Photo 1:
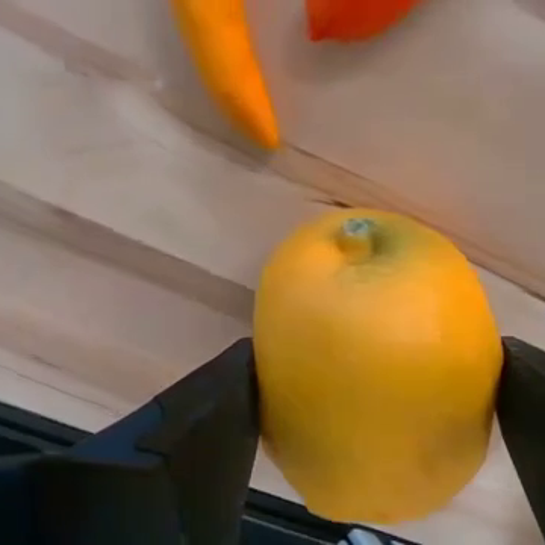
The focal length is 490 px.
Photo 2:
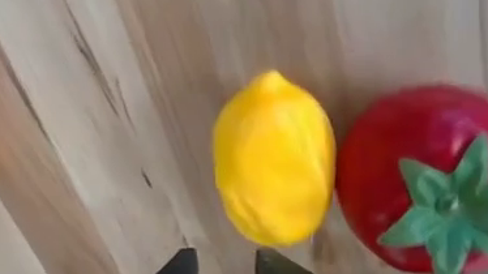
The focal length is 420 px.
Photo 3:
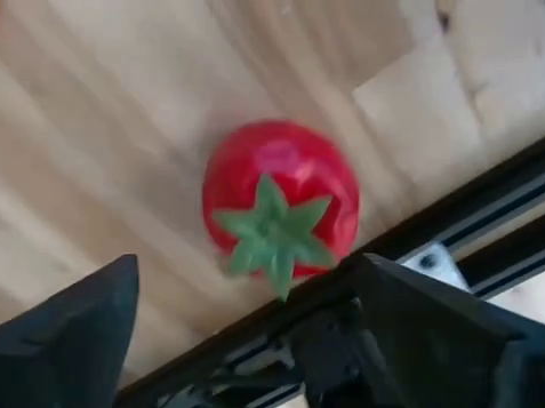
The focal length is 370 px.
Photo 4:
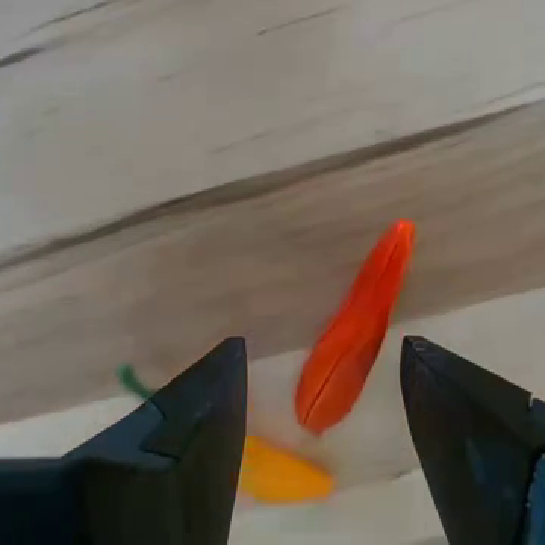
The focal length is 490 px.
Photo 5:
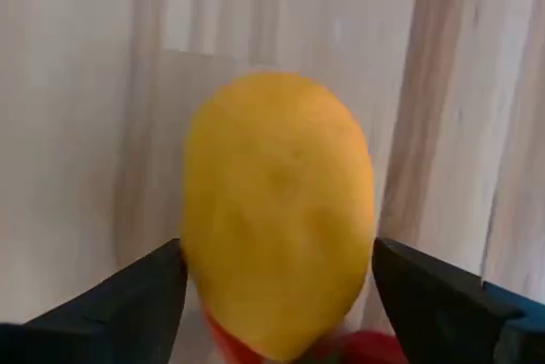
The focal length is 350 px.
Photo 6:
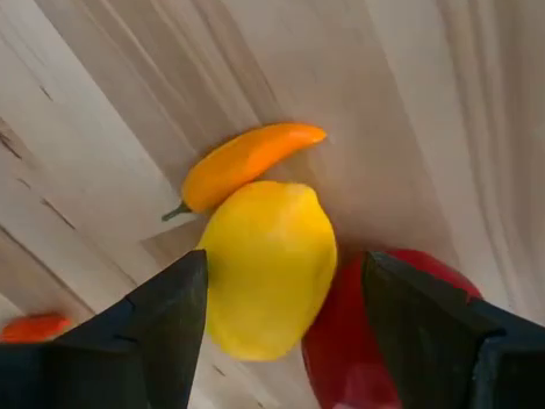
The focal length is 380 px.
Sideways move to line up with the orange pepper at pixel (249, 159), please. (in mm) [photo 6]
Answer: 13 millimeters left
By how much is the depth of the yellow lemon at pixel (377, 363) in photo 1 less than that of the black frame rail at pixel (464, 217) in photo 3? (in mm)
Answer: 116 millimeters
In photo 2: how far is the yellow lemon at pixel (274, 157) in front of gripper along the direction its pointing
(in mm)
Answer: approximately 49 millimeters
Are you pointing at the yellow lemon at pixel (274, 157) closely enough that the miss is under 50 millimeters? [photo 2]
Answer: yep
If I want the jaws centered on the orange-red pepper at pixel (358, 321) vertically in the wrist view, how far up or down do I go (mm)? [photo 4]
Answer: 7 millimeters up
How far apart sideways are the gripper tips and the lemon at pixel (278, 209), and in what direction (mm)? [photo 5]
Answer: 5 millimeters left
